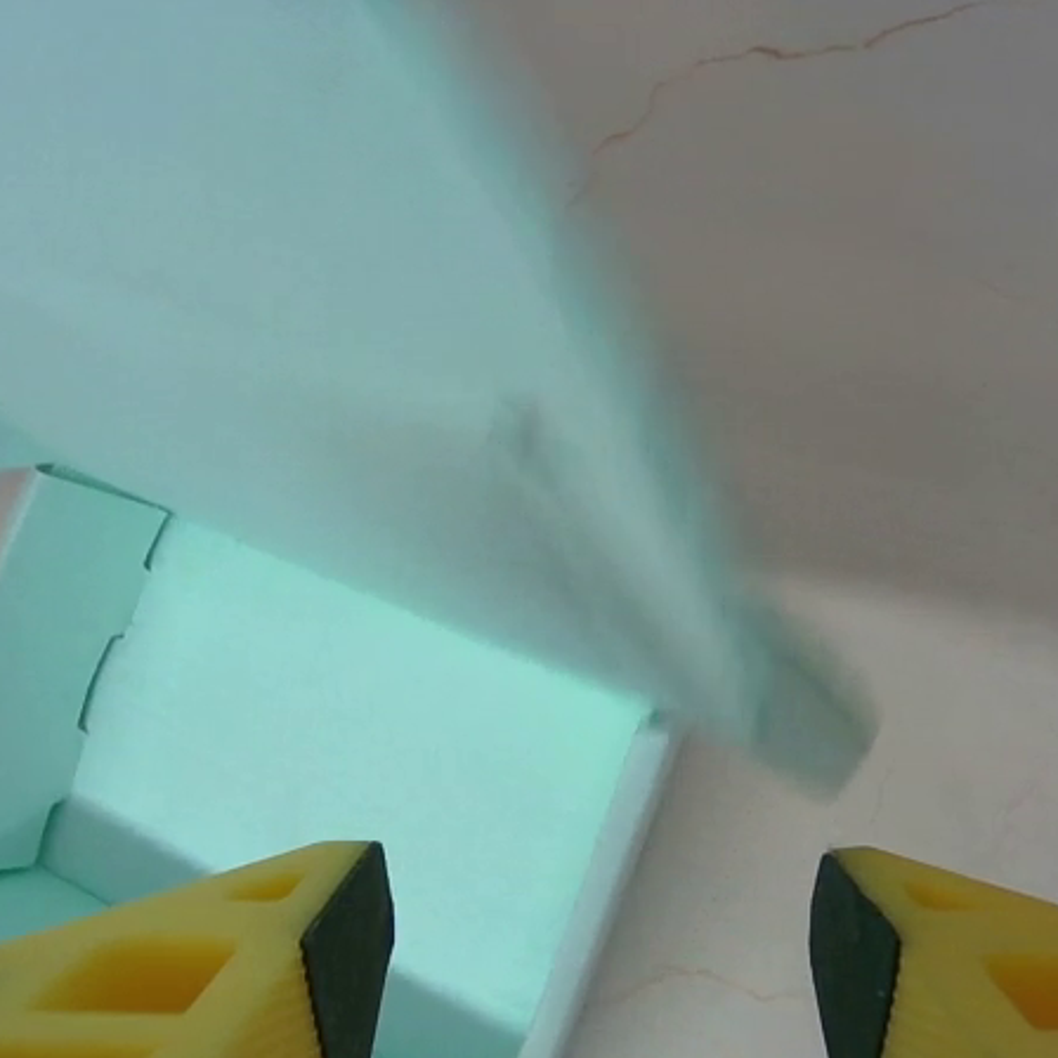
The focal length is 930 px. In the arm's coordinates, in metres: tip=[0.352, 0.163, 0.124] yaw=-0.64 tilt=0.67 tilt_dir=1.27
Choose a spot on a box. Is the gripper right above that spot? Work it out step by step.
Box: at (171, 704)
Where the gripper would land: (729, 793)
Gap right in the image ~ -0.143 m
Gap up in the image ~ 0.017 m
Image right, in the arm's axes = (cos(yaw), sin(yaw)) = (cos(-0.64), sin(-0.64)) = (0.802, -0.597)
Image up, in the arm's axes = (-sin(yaw), cos(yaw)) = (0.597, 0.802)
Move = gap right * image right + gap up * image up = -0.143 * (0.802, -0.597) + 0.017 * (0.597, 0.802) = (-0.105, 0.099) m
Goal = tip + move = (0.352, 0.163) + (-0.105, 0.099) = (0.247, 0.262) m
Distance to move = sqrt((-0.105)**2 + 0.099**2) = 0.144 m
Lined up (within 0.02 m)? 0.144 >= 0.02, so no
